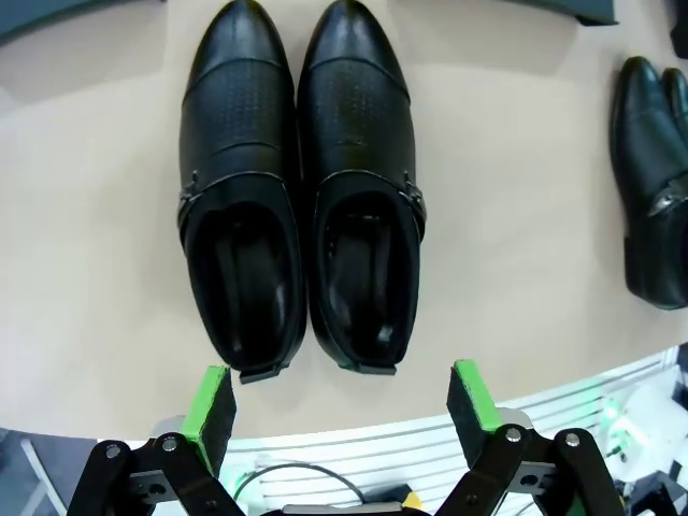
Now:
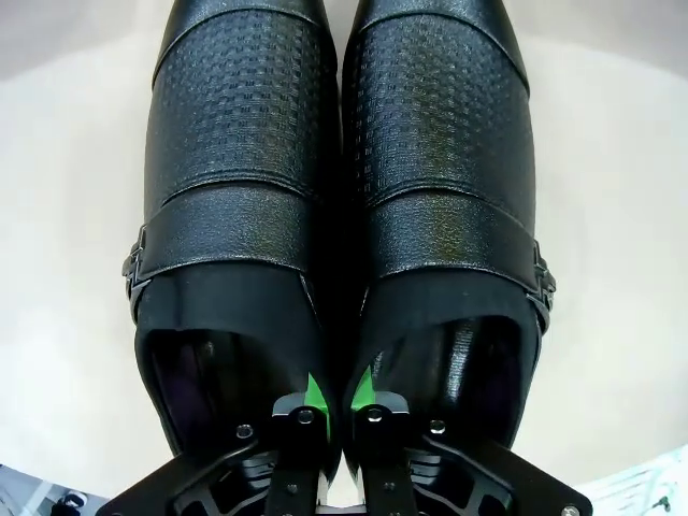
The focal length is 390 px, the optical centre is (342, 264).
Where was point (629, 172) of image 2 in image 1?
[496, 145]
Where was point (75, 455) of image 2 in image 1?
[91, 398]
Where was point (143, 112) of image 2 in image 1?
[169, 120]
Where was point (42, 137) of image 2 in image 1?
[89, 136]
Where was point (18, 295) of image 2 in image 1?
[58, 256]
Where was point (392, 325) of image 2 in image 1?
[328, 206]
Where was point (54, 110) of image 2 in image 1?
[100, 117]
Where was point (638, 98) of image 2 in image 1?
[500, 94]
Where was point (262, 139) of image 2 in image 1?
[258, 125]
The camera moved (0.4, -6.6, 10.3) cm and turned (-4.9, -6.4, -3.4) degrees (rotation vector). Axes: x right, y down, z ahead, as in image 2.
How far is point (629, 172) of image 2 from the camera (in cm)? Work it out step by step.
Same point in image 1: (496, 145)
Lens distortion: too large to triangulate
Depth ≈ 18.4 cm
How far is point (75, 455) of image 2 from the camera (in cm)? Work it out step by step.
Same point in image 1: (91, 398)
Lens distortion: too large to triangulate
Depth ≈ 23.2 cm
